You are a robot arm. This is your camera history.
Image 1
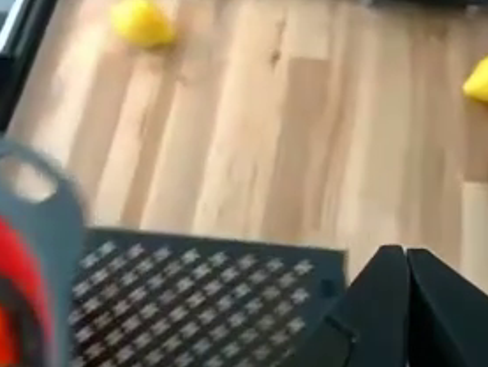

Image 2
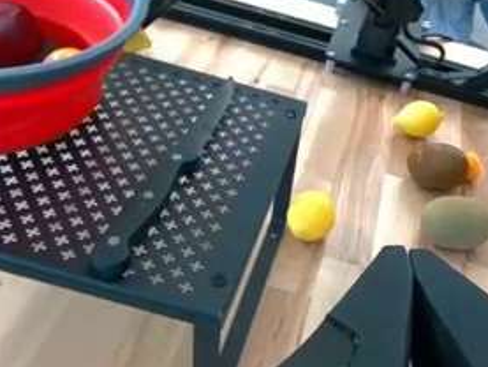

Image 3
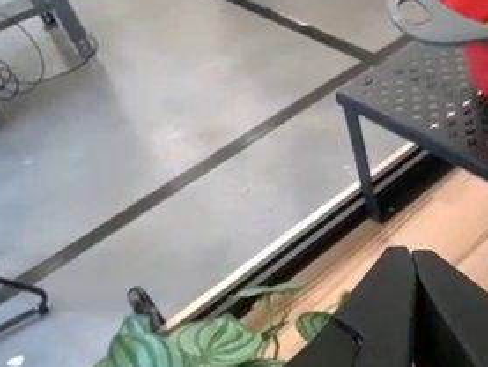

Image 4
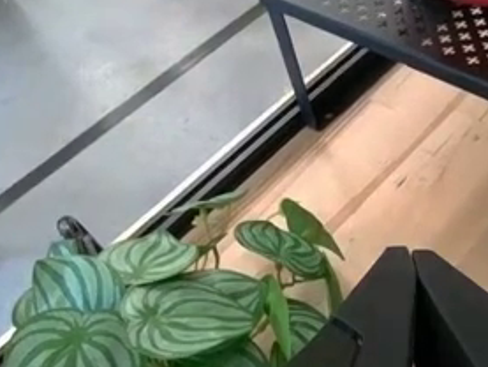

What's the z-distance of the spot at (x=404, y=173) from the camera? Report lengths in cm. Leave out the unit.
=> 43.1
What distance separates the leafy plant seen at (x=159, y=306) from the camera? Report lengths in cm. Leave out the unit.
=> 26.3
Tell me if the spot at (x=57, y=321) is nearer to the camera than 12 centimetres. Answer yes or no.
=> no
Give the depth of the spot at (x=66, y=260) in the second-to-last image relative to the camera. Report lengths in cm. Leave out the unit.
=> 196.0
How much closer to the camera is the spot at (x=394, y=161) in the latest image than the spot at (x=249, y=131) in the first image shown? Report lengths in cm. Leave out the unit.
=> 7.6
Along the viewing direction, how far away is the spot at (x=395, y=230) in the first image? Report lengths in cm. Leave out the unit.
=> 45.8
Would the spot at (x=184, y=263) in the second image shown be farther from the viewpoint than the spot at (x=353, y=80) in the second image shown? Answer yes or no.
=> no
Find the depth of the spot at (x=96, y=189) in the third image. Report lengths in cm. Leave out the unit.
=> 222.3
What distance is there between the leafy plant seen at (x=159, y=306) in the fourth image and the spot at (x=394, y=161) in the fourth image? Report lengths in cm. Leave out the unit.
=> 24.7
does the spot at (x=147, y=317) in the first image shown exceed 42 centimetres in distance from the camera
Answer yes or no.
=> no
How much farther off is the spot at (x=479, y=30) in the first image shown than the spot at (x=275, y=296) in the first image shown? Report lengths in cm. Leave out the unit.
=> 21.0
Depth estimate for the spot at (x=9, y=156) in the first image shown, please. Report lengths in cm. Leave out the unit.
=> 28.5
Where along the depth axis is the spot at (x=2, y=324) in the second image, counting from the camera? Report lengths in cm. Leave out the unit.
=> 44.5
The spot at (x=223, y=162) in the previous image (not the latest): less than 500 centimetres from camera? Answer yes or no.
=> yes
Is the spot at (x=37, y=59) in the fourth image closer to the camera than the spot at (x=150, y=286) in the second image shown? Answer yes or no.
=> no
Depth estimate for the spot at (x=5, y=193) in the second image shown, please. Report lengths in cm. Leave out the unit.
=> 35.3
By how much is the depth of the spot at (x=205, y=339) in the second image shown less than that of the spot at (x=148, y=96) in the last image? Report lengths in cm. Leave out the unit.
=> 175.9
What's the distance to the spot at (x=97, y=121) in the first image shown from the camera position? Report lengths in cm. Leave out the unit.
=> 54.7
